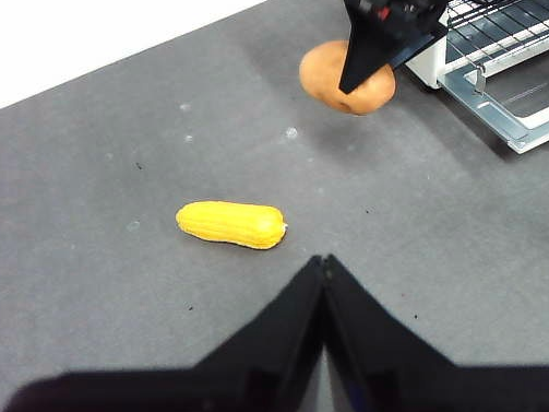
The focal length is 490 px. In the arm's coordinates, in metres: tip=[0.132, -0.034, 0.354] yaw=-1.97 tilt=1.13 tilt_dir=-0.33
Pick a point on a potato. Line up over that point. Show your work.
Potato: at (336, 77)
Spot straight below the gripper: below the picture
Error right in the picture: about -0.011 m
Error up in the picture: about 0.331 m
Picture right, in the arm's axes = (cos(yaw), sin(yaw)) = (cos(-1.97), sin(-1.97)) = (-0.389, -0.921)
Picture up, in the arm's axes = (-sin(yaw), cos(yaw)) = (0.921, -0.389)
Move = error right * picture right + error up * picture up = -0.011 * (-0.389, -0.921) + 0.331 * (0.921, -0.389) = (0.309, -0.119) m
Target = tip + move = (0.132, -0.034) + (0.309, -0.119) = (0.441, -0.153) m
Length of the move = sqrt(0.309^2 + (-0.119)^2) = 0.331 m
Lined up already (within 0.02 m)? 0.331 >= 0.02, so no
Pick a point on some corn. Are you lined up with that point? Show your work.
Corn: at (233, 223)
Spot straight below the gripper: below the picture
Error right in the picture: about -0.145 m
Error up in the picture: about 0.271 m
Picture right, in the arm's axes = (cos(yaw), sin(yaw)) = (cos(-1.97), sin(-1.97)) = (-0.389, -0.921)
Picture up, in the arm's axes = (-sin(yaw), cos(yaw)) = (0.921, -0.389)
Move = error right * picture right + error up * picture up = -0.145 * (-0.389, -0.921) + 0.271 * (0.921, -0.389) = (0.306, 0.028) m
Target = tip + move = (0.132, -0.034) + (0.306, 0.028) = (0.438, -0.006) m
Length of the move = sqrt(0.306^2 + 0.028^2) = 0.307 m
Lined up (within 0.02 m)? 0.307 >= 0.02, so no
